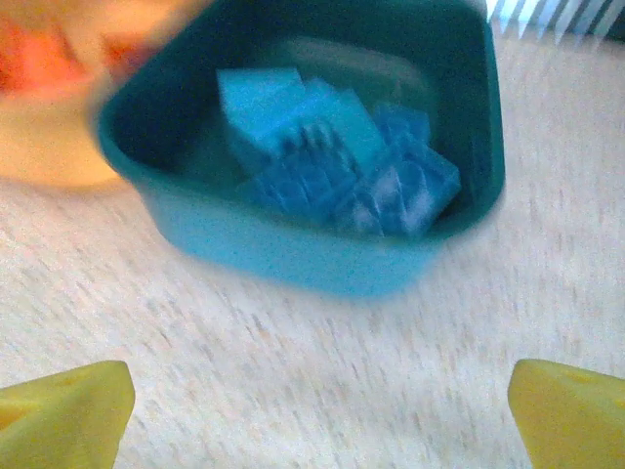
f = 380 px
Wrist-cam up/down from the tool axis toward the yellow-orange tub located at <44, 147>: up
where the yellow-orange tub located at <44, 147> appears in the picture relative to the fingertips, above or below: above
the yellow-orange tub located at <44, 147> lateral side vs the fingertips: left
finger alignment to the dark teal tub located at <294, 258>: 0.9 cm to the left, 0.1 cm up
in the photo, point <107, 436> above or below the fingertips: below
